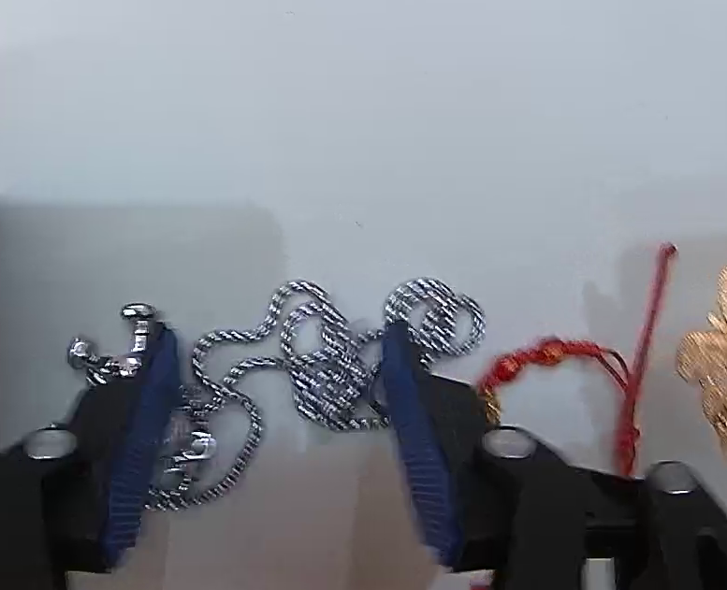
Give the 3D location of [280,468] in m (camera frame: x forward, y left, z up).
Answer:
(0.131, 0.018, -0.042)

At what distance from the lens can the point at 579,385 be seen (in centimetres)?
14.6

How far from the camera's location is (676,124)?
164 mm

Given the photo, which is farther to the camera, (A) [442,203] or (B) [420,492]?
(A) [442,203]

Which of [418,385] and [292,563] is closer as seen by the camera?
[418,385]

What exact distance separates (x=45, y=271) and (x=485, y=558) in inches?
4.63

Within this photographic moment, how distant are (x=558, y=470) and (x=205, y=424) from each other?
0.083 m

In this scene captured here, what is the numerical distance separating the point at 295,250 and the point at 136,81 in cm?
6.4

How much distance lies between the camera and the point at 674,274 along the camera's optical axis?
156 mm

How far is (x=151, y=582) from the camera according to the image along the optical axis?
0.121 m

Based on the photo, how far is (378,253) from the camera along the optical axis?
0.143m

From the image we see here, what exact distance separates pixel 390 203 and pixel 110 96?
8.0 cm

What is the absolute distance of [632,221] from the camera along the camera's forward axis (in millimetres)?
156

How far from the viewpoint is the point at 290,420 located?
0.133 meters

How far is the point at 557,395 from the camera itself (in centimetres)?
14.4

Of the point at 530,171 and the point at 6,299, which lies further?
the point at 530,171

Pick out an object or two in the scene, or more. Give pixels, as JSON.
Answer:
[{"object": "silver chain", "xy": [324, 349]}]

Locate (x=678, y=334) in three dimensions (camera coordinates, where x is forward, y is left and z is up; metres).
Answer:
(0.153, -0.094, -0.015)
